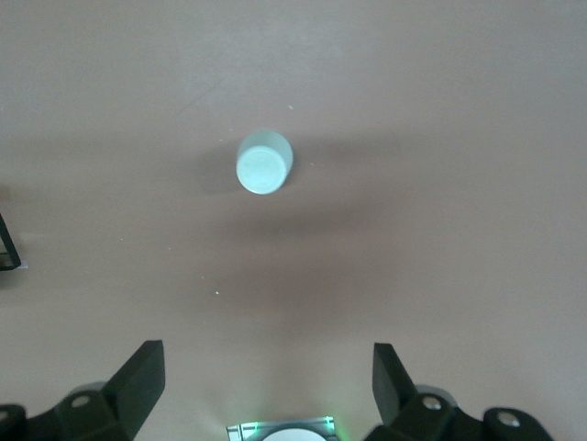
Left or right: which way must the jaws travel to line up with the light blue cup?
left
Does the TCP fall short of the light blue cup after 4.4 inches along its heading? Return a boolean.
true
